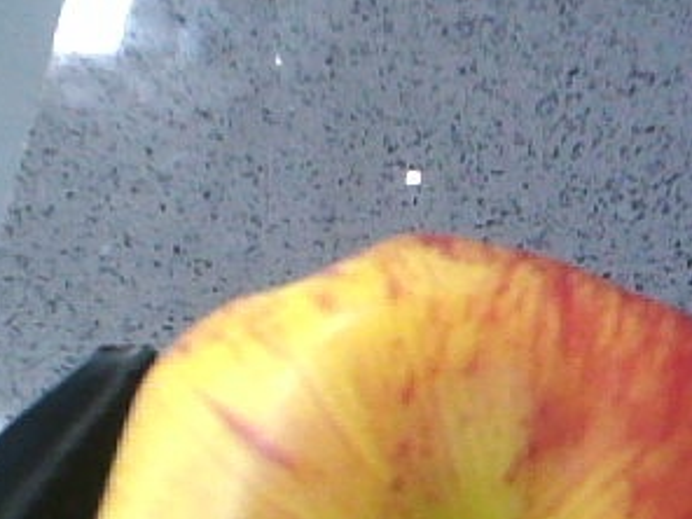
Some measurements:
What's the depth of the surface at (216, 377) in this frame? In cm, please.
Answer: 9.0
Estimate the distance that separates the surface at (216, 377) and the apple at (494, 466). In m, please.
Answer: 0.022
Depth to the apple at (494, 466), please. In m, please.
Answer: 0.084
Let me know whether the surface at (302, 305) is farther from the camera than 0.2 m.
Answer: No
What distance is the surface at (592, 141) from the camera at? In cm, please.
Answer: 37.5
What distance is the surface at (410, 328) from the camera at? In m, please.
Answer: 0.088
